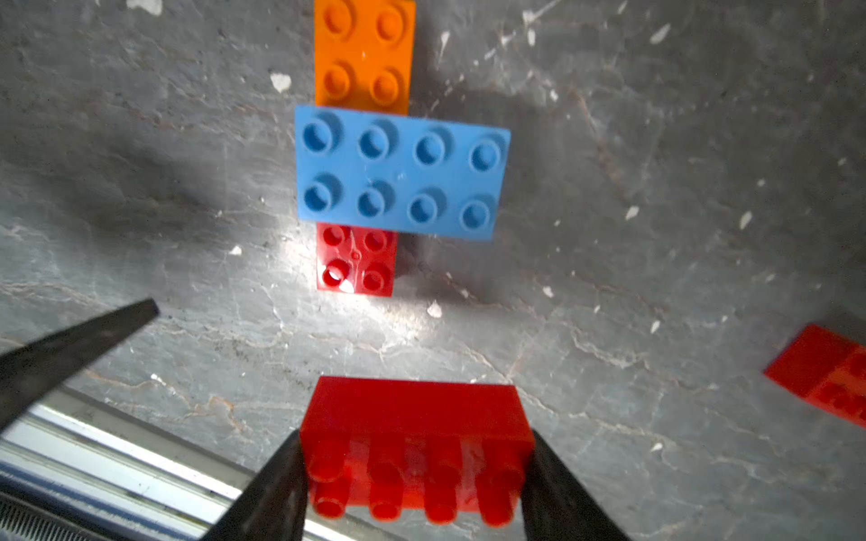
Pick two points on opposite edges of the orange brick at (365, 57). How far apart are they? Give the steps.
Real size ≈ 3.1 cm
Endpoints: (315, 57), (411, 57)
Apparent size = 411 - 315 = 96 px
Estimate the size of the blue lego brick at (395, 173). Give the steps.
Real size ≈ 6.3 cm
Endpoints: (296, 161), (501, 186)
Apparent size = sqrt((501 - 296)^2 + (186 - 161)^2) = 207 px
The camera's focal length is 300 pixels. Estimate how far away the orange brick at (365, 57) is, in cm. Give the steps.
Distance from the camera = focal length * real size / apparent size = 300 * 3.1 / 96 = 9.7 cm
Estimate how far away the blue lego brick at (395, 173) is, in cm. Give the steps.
Distance from the camera = focal length * real size / apparent size = 300 * 6.3 / 207 = 9.1 cm
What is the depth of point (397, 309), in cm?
15.1
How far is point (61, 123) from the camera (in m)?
0.124
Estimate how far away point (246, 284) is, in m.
0.148
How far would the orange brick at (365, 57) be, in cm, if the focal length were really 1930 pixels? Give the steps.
Distance from the camera = focal length * real size / apparent size = 1930 * 3.1 / 96 = 62.3 cm
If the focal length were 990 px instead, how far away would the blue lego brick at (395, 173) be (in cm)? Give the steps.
Distance from the camera = focal length * real size / apparent size = 990 * 6.3 / 207 = 30.1 cm
